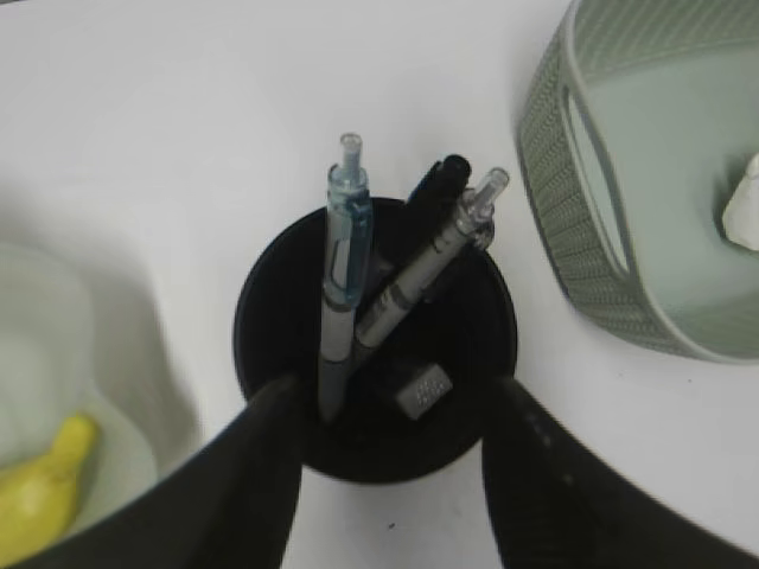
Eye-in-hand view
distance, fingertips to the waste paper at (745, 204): 0.242m
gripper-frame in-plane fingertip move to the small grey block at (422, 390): 0.010m to the right / 0.028m down
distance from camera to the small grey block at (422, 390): 0.183m
